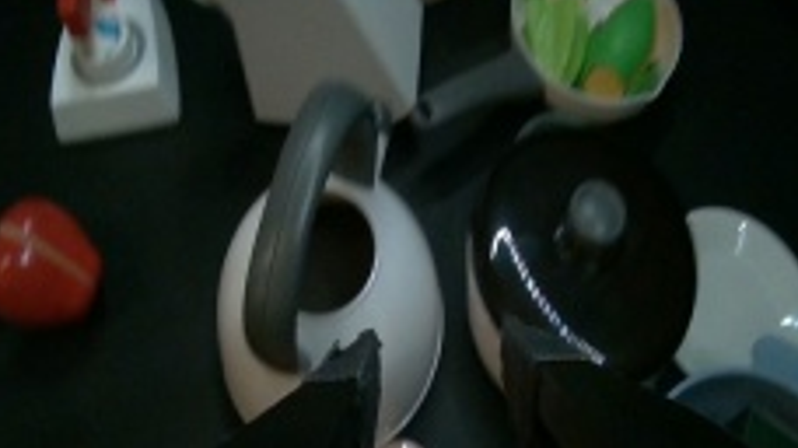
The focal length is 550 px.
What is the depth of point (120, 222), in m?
0.337
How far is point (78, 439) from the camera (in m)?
0.285
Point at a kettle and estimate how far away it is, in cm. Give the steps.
Pixel: (330, 253)
Edges: (234, 240), (434, 276)
Apparent size = √((434 − 234)² + (276 − 240)²) = 203 px
Physical size ≈ 10.1 cm
Depth = focal length × physical size ÷ apparent size = 550 × 10.1 ÷ 203 = 27.4 cm
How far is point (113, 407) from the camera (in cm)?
29.2
